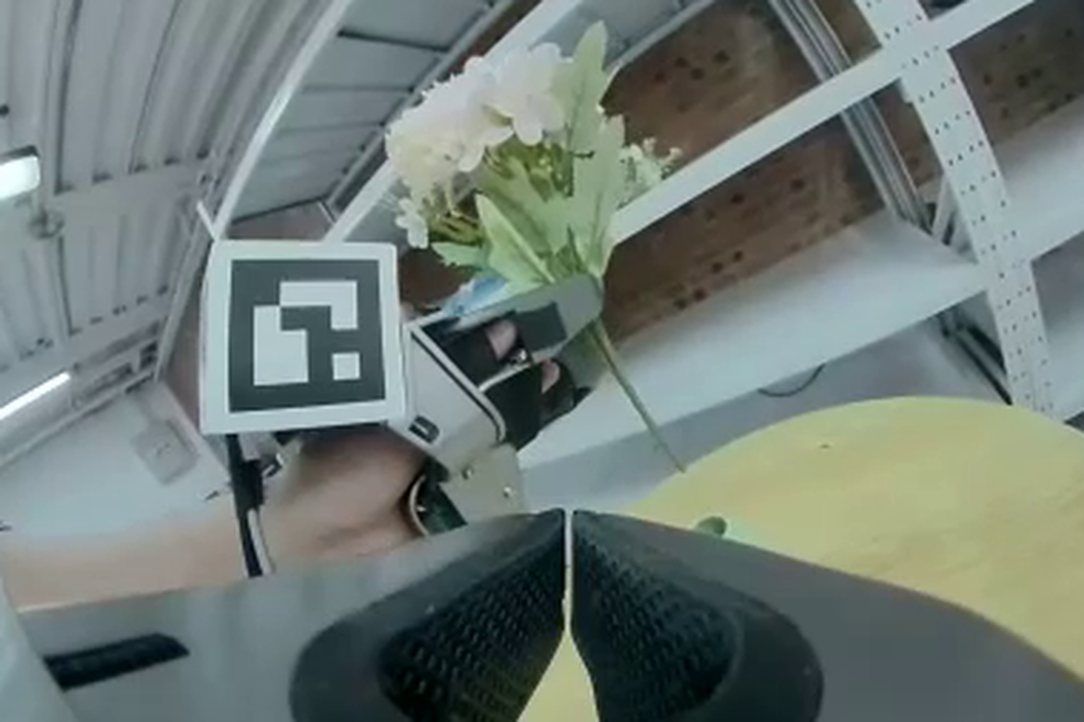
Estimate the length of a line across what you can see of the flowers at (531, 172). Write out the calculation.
Physical size ≈ 13.9 cm
Opposite edges: (397, 212), (632, 143)
Apparent size = √((632 − 397)² + (212 − 143)²) = 245 px
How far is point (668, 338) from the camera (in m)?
1.389
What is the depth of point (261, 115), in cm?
186.9
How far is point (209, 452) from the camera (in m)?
4.124
